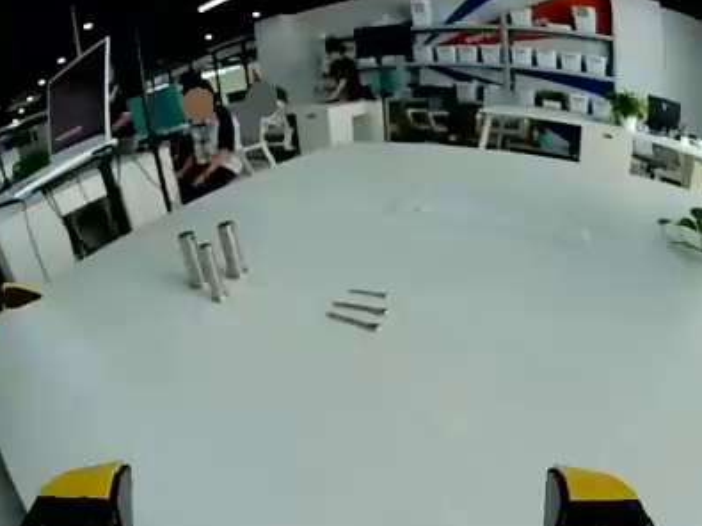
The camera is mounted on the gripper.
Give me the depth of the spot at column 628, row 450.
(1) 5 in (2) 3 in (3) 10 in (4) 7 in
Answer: (4)
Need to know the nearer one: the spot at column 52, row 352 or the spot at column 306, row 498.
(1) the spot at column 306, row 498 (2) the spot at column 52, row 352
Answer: (1)
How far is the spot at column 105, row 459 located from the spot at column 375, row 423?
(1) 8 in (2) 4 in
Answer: (1)
